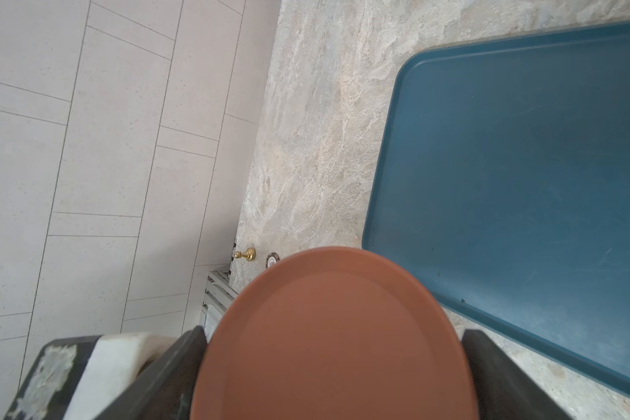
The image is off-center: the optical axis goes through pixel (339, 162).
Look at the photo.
Where does the brown lid lie, in centimetres, relative to the point between the gripper's closed fingertips? Use camera axes x right, y down, z forward.
(0.0, -0.8, -1.3)

